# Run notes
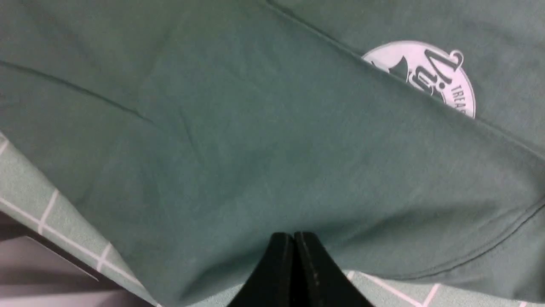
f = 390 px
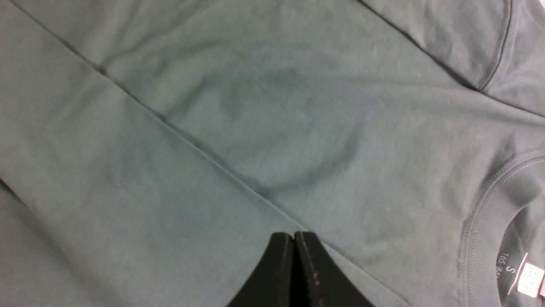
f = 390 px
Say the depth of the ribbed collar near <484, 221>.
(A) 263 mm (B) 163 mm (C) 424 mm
(A)
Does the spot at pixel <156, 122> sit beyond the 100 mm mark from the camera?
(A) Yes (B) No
(A)
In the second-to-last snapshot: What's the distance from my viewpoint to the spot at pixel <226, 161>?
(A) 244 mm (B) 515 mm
(A)
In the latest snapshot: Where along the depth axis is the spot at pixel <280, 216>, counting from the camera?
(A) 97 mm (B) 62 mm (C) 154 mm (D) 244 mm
(D)
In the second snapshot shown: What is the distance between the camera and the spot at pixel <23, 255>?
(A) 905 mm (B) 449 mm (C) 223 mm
(C)
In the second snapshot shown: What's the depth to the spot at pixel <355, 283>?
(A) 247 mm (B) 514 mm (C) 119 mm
(A)
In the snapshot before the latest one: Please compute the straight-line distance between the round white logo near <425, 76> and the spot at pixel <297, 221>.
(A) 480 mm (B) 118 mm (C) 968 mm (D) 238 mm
(B)
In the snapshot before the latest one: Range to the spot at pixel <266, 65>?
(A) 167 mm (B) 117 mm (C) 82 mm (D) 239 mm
(D)
